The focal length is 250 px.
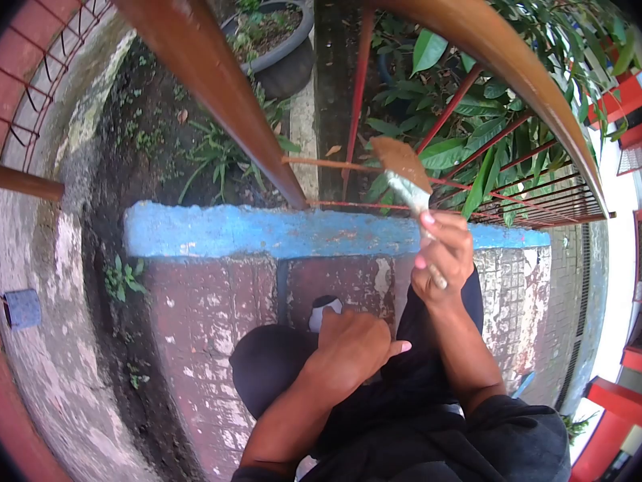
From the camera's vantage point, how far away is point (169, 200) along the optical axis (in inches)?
25.82

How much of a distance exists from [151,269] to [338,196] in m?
0.93

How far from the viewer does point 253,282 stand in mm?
566

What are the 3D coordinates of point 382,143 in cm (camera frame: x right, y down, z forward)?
(8.1, -12.9, 30.1)

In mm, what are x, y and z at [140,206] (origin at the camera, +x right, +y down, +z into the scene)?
(-450, -86, 491)

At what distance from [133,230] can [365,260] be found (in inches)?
25.98

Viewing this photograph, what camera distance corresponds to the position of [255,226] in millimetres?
598

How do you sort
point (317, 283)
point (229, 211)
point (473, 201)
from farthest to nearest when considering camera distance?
point (317, 283), point (229, 211), point (473, 201)

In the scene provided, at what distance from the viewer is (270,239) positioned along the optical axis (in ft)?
2.00

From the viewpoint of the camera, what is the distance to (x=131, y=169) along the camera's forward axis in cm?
48.7

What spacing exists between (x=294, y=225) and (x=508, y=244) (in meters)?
1.28

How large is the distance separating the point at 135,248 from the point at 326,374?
1.758 ft

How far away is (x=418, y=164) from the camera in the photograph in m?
0.31

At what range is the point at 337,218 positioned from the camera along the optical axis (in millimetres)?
702

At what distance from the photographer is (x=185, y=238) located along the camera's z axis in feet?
1.75

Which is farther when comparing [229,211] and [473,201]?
[229,211]

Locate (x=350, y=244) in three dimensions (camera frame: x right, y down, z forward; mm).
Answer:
(85, 9, 714)

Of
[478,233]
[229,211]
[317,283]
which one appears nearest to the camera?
[229,211]

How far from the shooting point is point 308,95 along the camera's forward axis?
3.364 ft

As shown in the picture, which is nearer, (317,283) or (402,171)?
(402,171)

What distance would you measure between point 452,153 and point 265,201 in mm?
827

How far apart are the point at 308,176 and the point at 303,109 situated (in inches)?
13.39

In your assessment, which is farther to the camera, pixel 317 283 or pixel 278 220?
pixel 317 283
